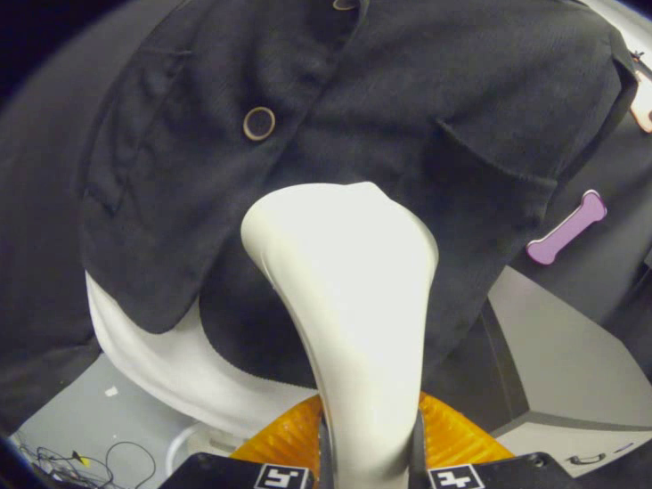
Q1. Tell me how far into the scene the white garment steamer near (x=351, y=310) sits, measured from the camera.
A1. around 4 in

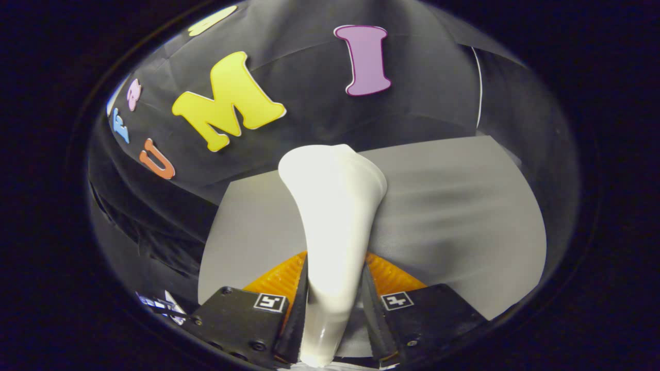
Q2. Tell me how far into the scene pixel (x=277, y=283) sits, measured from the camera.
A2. around 3 in

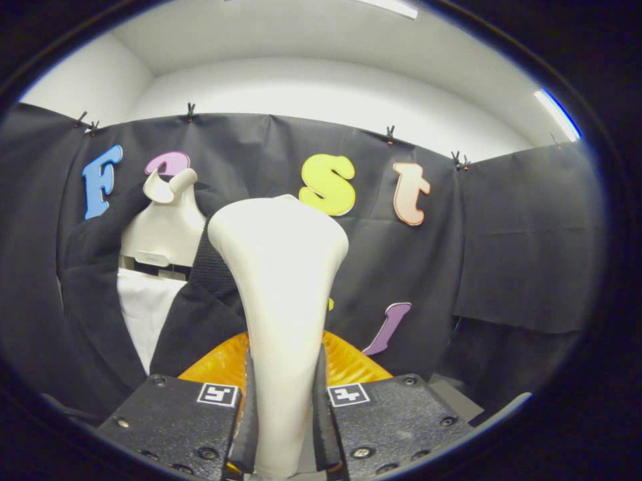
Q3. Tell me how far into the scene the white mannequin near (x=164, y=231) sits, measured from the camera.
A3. around 8 in

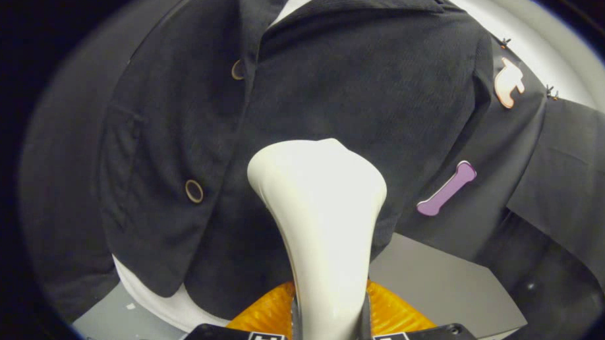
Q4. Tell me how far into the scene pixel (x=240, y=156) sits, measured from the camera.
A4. around 6 in

